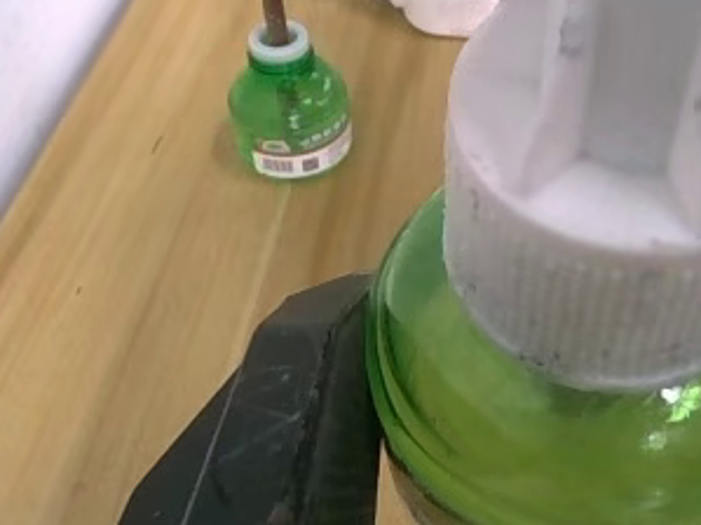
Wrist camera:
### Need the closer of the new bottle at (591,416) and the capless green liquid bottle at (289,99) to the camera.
the new bottle

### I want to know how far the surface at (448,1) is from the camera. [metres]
Maybe 0.397 m.

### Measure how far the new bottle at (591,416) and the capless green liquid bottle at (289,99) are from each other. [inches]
That's roughly 11.2 in.

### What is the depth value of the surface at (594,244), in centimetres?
About 5.7 cm from the camera.

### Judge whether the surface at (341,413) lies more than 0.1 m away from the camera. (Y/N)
N.

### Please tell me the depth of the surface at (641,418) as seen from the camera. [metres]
It's 0.069 m away.

